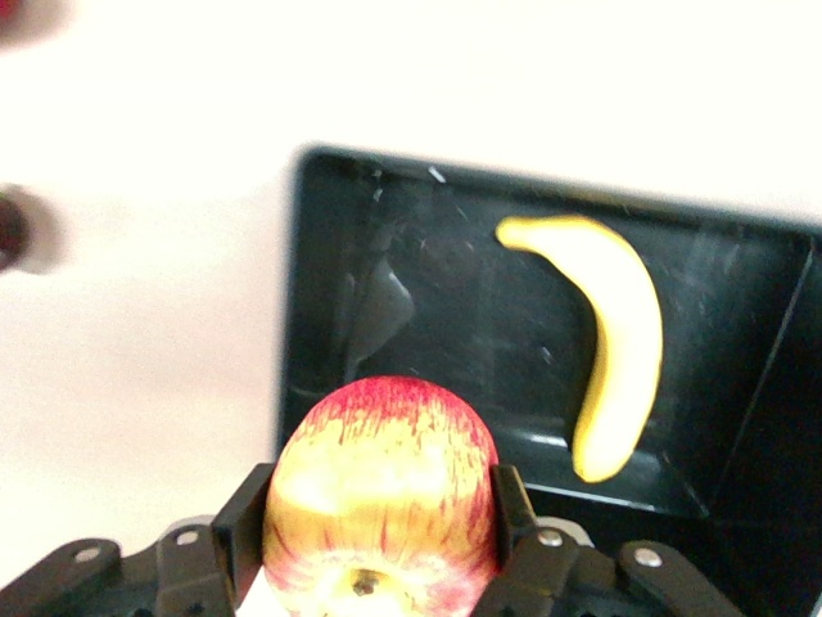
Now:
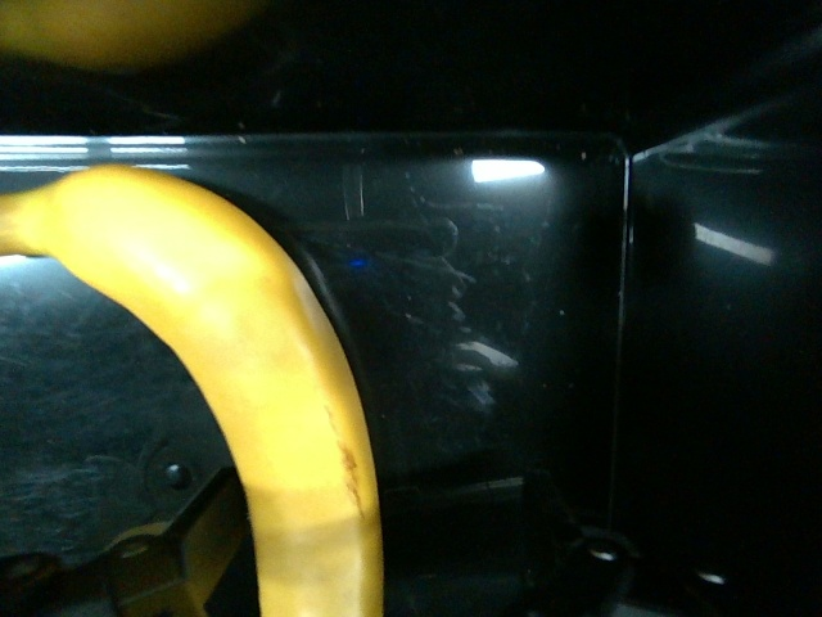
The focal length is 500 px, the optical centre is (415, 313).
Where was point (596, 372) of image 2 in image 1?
[762, 344]
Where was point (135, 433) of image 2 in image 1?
[533, 328]
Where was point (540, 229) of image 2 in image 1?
[756, 271]
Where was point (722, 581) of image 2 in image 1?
on the gripper
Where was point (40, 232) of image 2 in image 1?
[550, 240]
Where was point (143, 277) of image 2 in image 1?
[598, 270]
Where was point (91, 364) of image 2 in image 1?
[524, 293]
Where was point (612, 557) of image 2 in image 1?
on the gripper
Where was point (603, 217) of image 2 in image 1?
[790, 271]
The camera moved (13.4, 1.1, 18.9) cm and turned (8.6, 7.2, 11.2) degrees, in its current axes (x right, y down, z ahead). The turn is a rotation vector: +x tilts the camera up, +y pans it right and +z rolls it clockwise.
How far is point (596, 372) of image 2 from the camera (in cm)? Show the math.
In image 1: (762, 344)
Lens distortion: small
Without the rotation = (762, 344) rotated by (-8.6, -7.2, -11.2) degrees = (686, 357)
Shift in x = 686 - 596 = 90 px
Pixels from centre = 686 - 415 = 271 px
Depth = (focal length × move right - pixels from centre × move ahead) / shift = (500 × 13.4 - 271 × 18.9) / 90 = (6700 - 5121.9) / 90 = 1578.1 / 90 = 17.5 cm
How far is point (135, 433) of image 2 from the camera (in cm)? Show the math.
In image 1: (533, 328)
Lens distortion: small
Without the rotation = (533, 328) rotated by (-8.6, -7.2, -11.2) degrees = (478, 385)
Shift in x = 478 - 135 = 343 px
Pixels from centre = 478 - 415 = 63 px
Depth = (focal length × move right - pixels from centre × move ahead) / shift = (500 × 13.4 - 63 × 18.9) / 343 = (6700 - 1190.7) / 343 = 5509.3 / 343 = 16.1 cm
